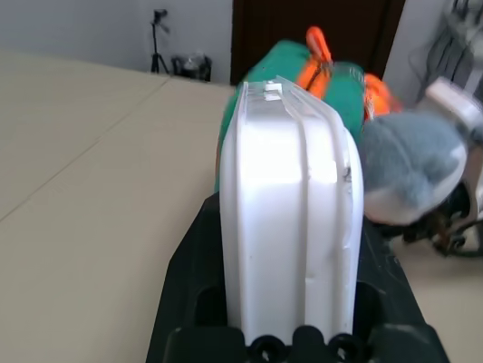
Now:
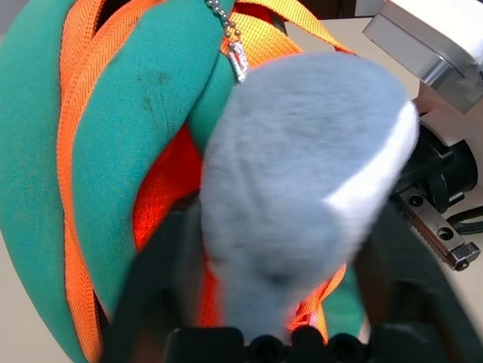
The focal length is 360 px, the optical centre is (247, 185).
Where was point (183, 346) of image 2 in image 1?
on the gripper
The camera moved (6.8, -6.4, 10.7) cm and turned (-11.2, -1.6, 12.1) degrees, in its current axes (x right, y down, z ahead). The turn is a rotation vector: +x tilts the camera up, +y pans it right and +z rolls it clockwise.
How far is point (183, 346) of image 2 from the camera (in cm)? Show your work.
In image 1: it moves with the camera, so can't triangulate
Estimated depth ≈ 6.3 cm
